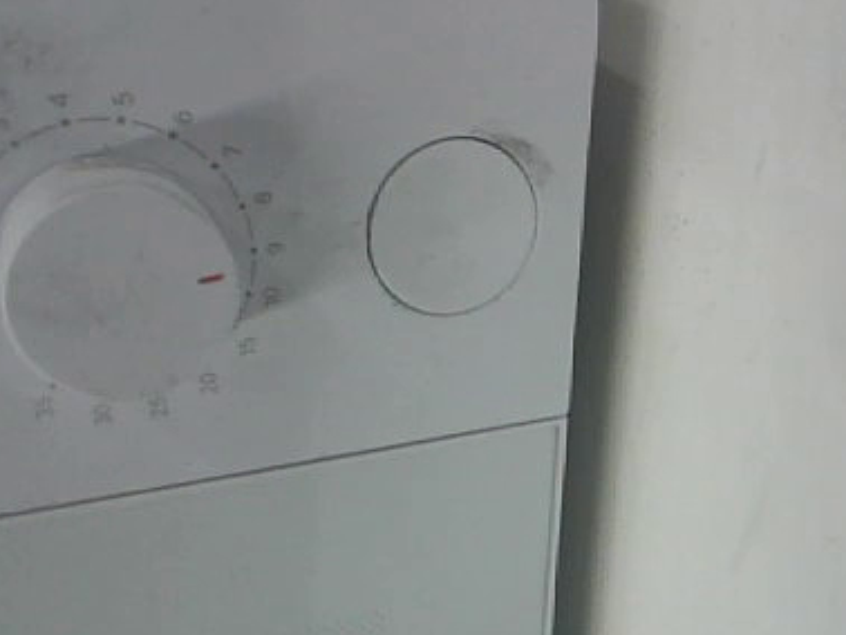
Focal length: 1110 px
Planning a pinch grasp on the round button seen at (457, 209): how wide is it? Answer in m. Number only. 0.035
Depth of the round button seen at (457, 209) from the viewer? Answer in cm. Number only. 22.0
